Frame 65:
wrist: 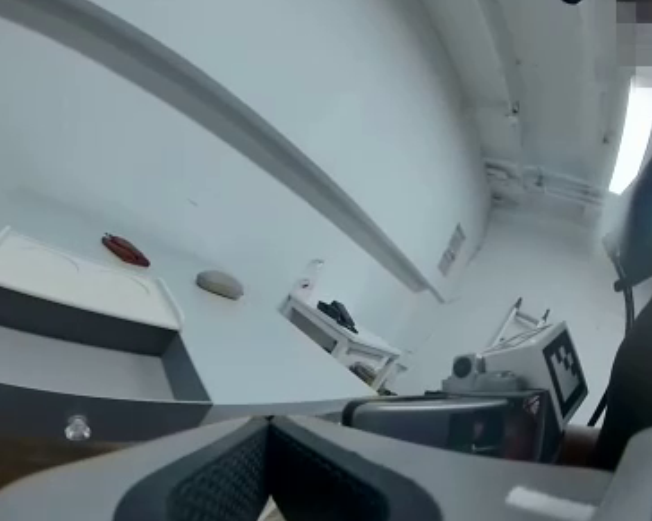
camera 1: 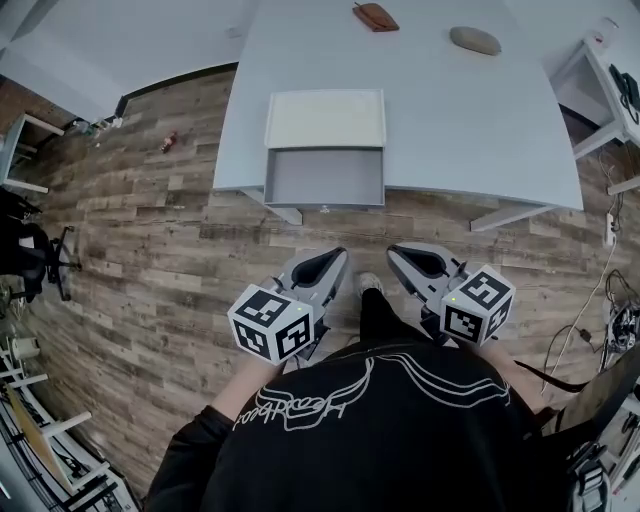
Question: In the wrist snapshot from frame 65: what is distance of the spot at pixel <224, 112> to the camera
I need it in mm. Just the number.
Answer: 1141

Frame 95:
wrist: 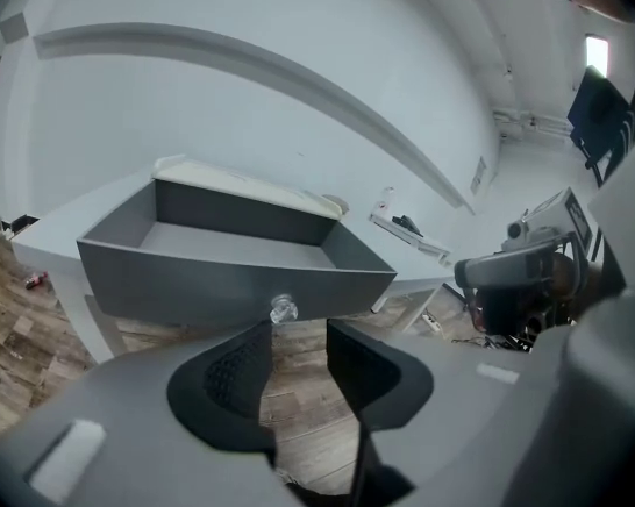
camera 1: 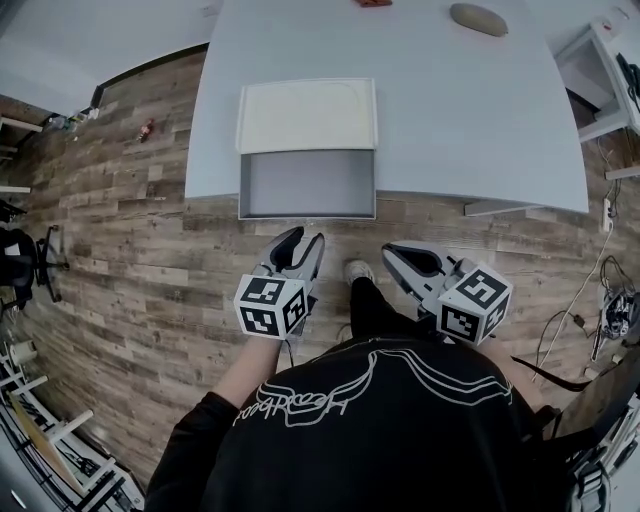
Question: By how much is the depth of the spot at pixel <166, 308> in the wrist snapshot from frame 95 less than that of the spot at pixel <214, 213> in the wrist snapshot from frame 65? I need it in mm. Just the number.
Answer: 1184

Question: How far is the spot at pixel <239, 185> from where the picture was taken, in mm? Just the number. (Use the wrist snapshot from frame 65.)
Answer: 1313

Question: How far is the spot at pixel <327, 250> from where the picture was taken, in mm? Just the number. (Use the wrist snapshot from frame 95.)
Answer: 264

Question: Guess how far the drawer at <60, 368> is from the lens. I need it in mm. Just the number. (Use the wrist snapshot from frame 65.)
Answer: 175

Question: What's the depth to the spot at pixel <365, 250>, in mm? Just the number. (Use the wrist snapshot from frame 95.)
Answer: 201

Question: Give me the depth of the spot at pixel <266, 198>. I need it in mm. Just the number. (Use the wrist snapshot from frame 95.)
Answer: 196

